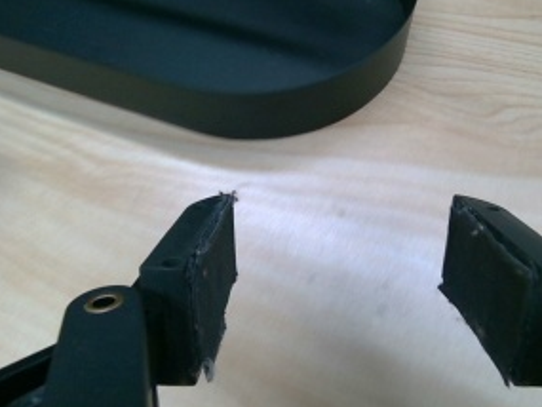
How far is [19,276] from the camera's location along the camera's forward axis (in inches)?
6.50

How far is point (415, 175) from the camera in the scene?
0.554 ft

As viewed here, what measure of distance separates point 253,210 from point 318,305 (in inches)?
1.84

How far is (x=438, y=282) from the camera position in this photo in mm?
146

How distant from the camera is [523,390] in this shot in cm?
12.6

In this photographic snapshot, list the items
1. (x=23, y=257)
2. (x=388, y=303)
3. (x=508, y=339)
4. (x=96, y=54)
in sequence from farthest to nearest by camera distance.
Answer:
(x=96, y=54), (x=23, y=257), (x=388, y=303), (x=508, y=339)

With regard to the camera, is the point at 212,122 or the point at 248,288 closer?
the point at 248,288

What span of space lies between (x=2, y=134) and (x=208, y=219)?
0.159 metres

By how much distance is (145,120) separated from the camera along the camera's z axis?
19.7 cm

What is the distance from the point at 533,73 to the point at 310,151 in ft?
0.383

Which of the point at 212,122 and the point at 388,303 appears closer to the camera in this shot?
the point at 388,303

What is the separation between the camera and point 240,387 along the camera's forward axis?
0.137 m

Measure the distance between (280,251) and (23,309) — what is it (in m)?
0.096

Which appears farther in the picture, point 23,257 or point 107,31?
point 107,31

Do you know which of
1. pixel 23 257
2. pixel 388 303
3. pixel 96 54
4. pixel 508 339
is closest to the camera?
pixel 508 339

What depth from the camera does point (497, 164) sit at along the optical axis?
0.167 meters

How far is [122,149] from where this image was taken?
7.49 inches

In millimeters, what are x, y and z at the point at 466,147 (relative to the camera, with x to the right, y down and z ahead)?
(85, -24, 173)

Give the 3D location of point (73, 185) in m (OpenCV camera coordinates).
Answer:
(-0.083, -0.008, 0.183)

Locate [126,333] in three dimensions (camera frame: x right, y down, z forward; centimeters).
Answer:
(-2.1, 1.9, 6.3)

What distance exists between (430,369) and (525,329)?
0.235 feet

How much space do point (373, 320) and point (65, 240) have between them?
0.405 ft

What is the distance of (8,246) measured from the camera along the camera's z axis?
0.565 ft
